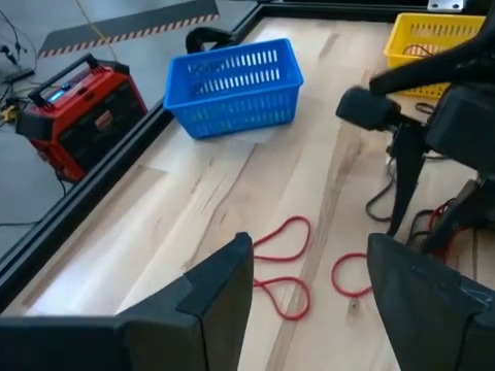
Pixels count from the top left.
pointing at the yellow basket seen at x=426, y=34: required horizontal and vertical move
Answer in inches. Round it. 7 inches right, then 4 inches up
Does the robot need to move its hand up or down, as its camera sees things, to point at the blue basket seen at x=233, y=83? up
Would a move to the left bring the gripper in line with the blue basket seen at x=233, y=83? True or false? true
How much reach is still needed along the approach axis to get level with the yellow basket seen at x=426, y=34, in inches? Round it. 15 inches
